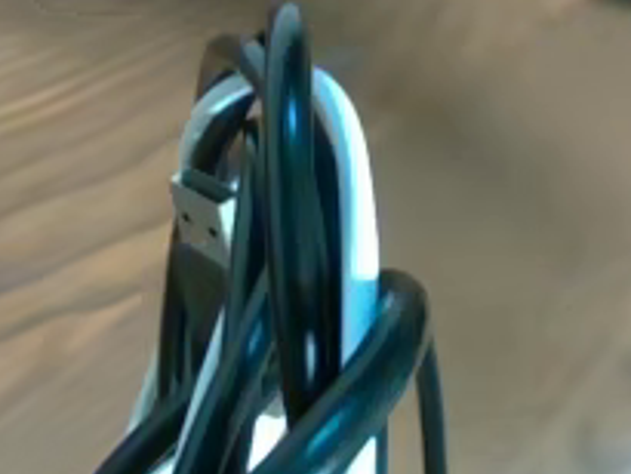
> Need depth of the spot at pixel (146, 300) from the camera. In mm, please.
383 millimeters.
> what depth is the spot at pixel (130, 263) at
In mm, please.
384 millimeters.
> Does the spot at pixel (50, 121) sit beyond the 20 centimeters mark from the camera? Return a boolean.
True
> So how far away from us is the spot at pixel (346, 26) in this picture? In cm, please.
51.3 centimeters.
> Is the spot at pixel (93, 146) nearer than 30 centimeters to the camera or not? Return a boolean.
False
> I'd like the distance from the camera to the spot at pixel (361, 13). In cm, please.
52.7 centimeters.
